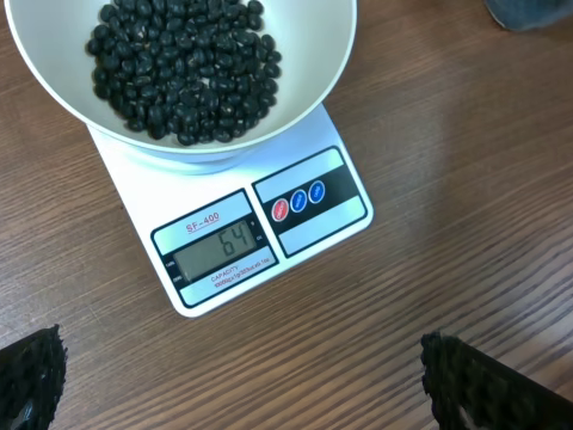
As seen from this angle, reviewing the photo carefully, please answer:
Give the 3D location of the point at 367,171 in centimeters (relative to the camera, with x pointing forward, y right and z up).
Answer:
(30.3, 6.1, 3.3)

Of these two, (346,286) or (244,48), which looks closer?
(244,48)

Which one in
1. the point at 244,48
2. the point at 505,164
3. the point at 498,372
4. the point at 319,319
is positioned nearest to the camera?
the point at 498,372

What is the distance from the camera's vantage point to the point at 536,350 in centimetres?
31.0

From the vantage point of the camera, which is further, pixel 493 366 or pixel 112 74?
pixel 112 74

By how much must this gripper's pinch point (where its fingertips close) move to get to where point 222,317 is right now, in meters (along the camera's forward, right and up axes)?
(0.167, -0.035, -0.036)

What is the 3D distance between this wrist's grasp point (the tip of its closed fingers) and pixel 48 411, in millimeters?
48

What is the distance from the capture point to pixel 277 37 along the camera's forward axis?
256 millimetres

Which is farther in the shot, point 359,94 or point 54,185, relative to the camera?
point 359,94

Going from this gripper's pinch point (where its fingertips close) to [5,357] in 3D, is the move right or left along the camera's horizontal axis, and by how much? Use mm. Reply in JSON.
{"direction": "left", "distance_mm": 45}

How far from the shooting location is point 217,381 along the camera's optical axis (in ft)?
0.835

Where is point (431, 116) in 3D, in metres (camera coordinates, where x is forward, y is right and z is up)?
(0.323, 0.116, 0.080)

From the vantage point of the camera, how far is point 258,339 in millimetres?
265

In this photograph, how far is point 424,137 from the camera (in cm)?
31.8

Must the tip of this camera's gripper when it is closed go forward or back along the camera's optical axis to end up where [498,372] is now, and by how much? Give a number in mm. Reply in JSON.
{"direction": "back", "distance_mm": 17}

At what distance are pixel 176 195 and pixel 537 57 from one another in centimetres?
33.5

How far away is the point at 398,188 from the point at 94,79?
0.225 metres

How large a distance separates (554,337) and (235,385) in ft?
0.815

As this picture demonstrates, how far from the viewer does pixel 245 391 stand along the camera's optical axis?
258 mm

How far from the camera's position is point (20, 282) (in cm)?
23.6

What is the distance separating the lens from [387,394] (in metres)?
0.279

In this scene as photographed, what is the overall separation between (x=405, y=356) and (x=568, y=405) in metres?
0.234

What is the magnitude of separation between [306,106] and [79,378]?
0.216m

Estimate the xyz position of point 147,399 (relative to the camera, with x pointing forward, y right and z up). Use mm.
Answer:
(243, -90, -120)

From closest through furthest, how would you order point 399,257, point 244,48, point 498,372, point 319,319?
point 498,372 → point 244,48 → point 319,319 → point 399,257

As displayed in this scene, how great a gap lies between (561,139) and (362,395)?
272mm

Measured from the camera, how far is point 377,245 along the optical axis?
0.968ft
